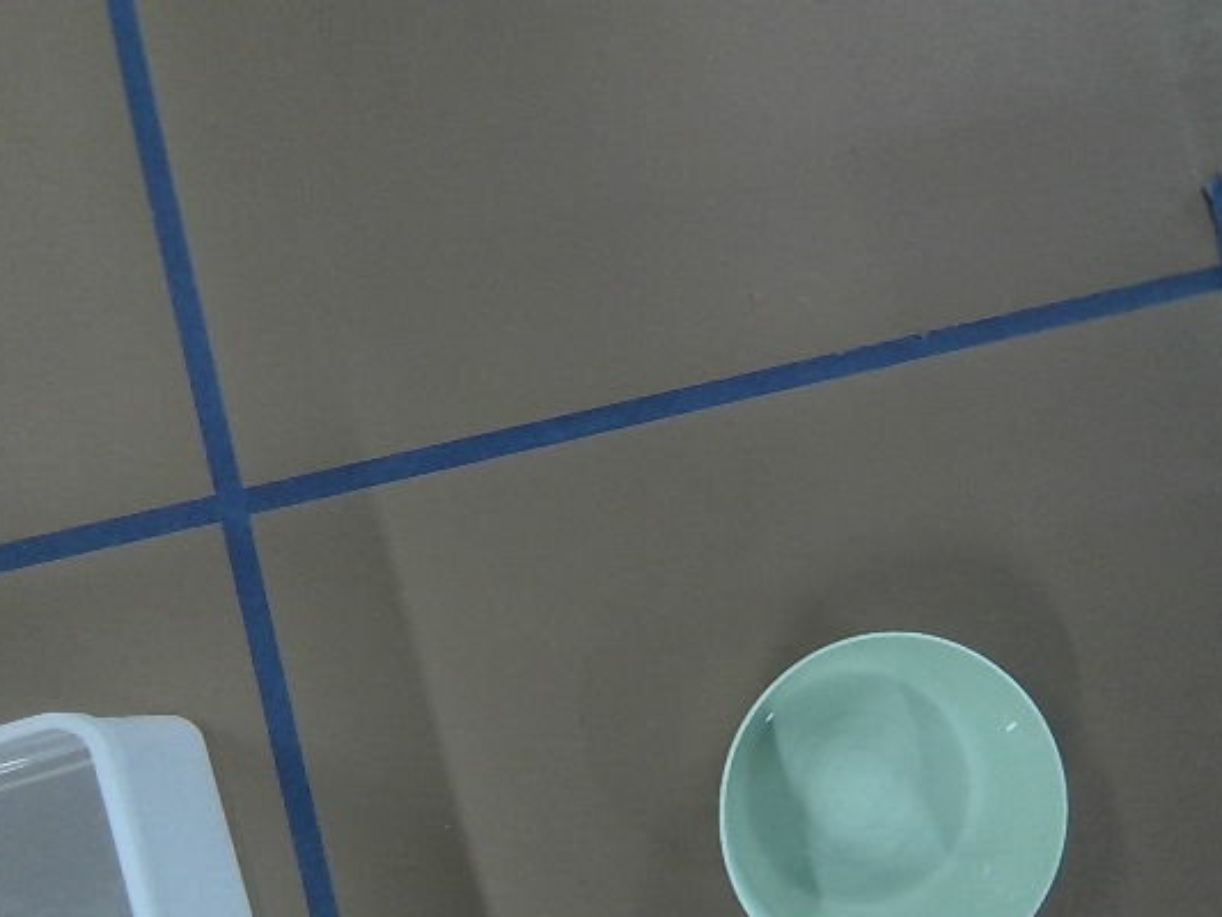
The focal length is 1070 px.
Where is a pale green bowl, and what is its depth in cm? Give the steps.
Pixel: (893, 808)
Opposite edges: (721, 812), (1067, 812)
Span in pixels = 1067 - 721 = 346 px
Real span ≈ 11.8 cm
Depth = focal length * real span / span in pixels = 1070 * 11.8 / 346 = 36.5 cm
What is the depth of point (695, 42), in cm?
40.9
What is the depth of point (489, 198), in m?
0.399
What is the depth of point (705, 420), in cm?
40.2
